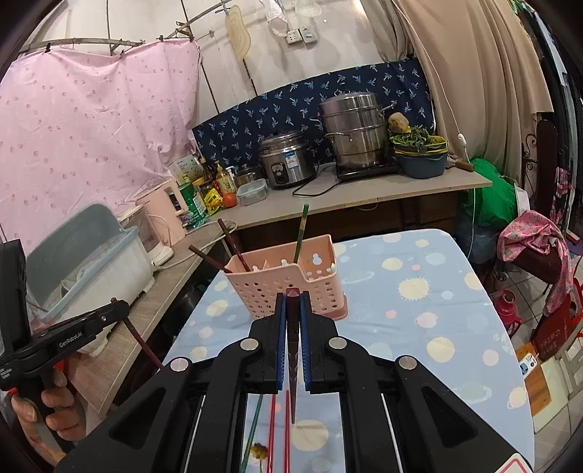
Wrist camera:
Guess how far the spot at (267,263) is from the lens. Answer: Seen from the camera, the spot at (267,263) lies at a depth of 418mm.
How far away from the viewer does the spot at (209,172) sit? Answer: From where the picture was taken, the spot at (209,172) is about 1229mm away.
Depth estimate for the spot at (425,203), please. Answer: The range from the camera to the spot at (425,203) is 799mm.
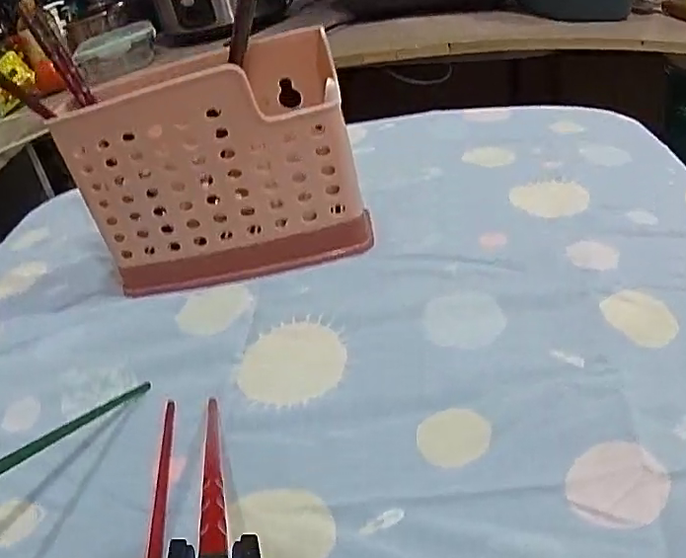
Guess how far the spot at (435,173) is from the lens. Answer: Seen from the camera, the spot at (435,173) lies at a depth of 504mm.
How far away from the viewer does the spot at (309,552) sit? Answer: From where the picture was taken, the spot at (309,552) is about 234mm away.
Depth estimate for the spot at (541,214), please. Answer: The range from the camera to the spot at (541,214) is 422mm.
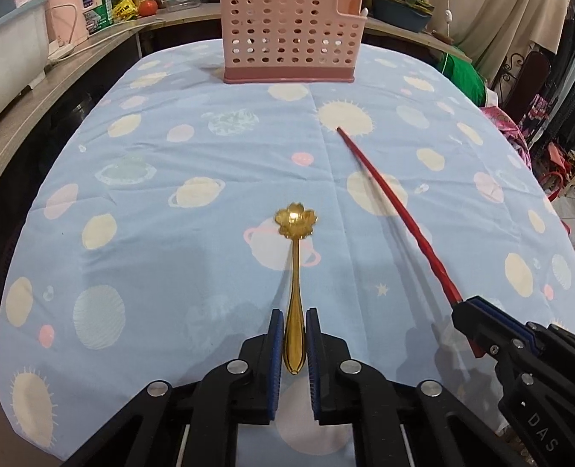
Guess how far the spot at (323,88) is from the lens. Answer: Seen from the camera, the spot at (323,88) lies at a depth of 305mm.
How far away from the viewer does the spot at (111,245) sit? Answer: From where the picture was taken, the spot at (111,245) is about 168mm away.
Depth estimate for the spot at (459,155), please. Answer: The range from the camera to the spot at (459,155) is 255mm.
